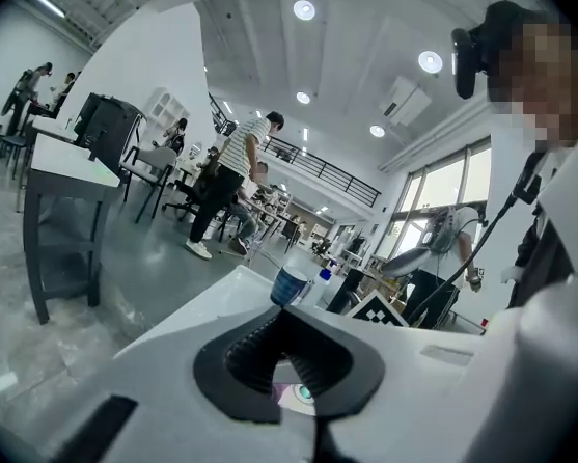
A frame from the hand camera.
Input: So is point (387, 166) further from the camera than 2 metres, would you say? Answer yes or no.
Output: yes
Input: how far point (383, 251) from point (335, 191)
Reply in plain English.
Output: It's about 2.83 metres.
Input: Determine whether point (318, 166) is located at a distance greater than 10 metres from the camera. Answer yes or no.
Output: no
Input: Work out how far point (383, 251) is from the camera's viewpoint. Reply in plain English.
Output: Depth: 4.66 metres.
